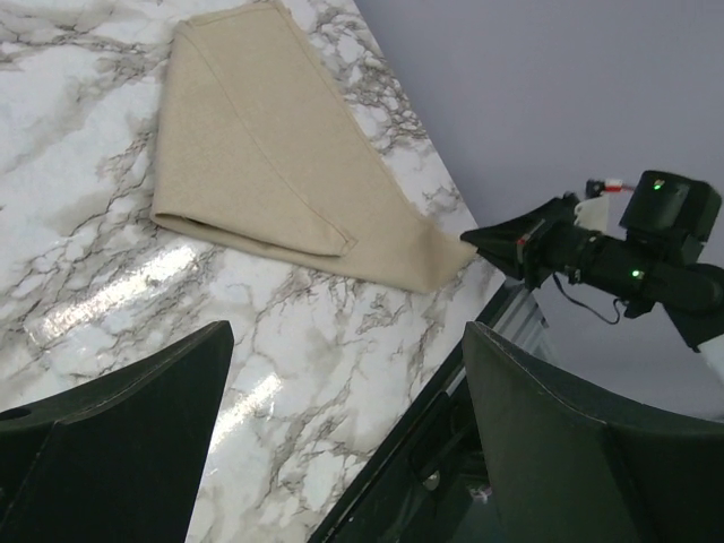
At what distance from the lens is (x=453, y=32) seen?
25.35 inches

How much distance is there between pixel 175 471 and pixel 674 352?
0.777 meters

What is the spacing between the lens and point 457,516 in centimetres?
53.8

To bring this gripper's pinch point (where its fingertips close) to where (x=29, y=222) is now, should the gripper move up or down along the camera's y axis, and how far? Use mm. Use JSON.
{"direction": "up", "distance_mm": 60}

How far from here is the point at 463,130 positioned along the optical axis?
702 millimetres

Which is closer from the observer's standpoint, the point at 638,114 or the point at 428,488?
the point at 428,488

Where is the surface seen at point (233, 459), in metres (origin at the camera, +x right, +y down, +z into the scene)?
(-0.115, 0.161, 0.387)

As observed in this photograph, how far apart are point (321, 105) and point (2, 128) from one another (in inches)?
13.25

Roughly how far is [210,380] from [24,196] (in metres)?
0.310

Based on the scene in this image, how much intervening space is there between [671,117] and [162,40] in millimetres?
597

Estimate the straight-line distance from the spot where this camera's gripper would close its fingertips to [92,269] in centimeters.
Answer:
29.4

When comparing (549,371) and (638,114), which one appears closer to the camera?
(549,371)

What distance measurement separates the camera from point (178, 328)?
0.384 metres

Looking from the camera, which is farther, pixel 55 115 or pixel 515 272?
pixel 515 272

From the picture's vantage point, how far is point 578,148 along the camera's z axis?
24.50 inches

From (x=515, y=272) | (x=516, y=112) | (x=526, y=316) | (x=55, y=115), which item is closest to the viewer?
(x=55, y=115)

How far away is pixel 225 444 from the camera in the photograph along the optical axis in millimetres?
386

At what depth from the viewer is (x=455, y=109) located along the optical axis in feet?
2.276

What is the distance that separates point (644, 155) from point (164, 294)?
0.604 metres

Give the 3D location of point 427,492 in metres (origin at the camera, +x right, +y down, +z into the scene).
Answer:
(0.073, 0.253, 0.517)

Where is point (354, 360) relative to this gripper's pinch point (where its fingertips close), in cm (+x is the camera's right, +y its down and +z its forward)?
(-0.5, 7.5, 35.2)

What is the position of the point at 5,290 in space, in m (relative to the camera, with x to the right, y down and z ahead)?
(-0.257, 0.009, 0.312)

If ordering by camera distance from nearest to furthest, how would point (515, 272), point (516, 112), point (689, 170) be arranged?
1. point (515, 272)
2. point (689, 170)
3. point (516, 112)

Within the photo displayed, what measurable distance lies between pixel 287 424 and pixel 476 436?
0.244 meters

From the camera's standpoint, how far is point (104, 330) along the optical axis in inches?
13.65

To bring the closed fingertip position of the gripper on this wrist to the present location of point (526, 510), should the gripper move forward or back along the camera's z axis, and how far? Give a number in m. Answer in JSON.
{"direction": "back", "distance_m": 0.055}

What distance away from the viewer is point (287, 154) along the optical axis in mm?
510
